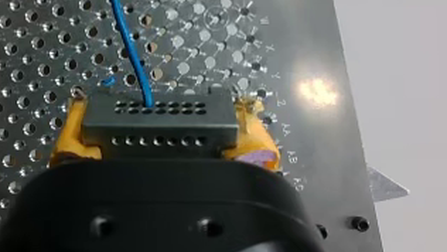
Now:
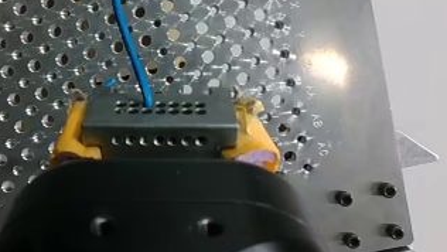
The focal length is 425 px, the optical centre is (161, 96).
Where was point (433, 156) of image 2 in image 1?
[404, 190]
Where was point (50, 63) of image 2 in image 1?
[38, 99]
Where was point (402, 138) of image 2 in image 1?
[375, 173]
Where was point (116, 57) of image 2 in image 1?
hidden
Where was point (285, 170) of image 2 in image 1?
hidden
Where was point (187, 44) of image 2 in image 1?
[170, 83]
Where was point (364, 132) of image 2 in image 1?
[337, 168]
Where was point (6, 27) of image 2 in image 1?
out of view
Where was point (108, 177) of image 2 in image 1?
on the gripper
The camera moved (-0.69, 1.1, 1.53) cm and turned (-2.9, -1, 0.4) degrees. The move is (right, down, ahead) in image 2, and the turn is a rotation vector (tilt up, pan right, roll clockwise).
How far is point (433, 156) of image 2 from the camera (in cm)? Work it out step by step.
In image 1: (404, 190)
Lens distortion: small
With the camera's turn undone = (404, 190) rotated by (2.9, 1, -0.4) degrees = (412, 167)
Shift in x = 412 - 433 = -21 px
Pixels from centre = 412 - 161 = 251 px
Depth = (focal length · move right - pixels from centre · move ahead) / shift = (425 · (-0.69) - 251 · 1.53) / (-21) = (-293.25 - 384.03) / (-21) = -677.28 / (-21) = 32.3 cm
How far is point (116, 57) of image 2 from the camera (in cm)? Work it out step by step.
In image 1: hidden, so can't triangulate
Estimated depth ≈ 31.1 cm
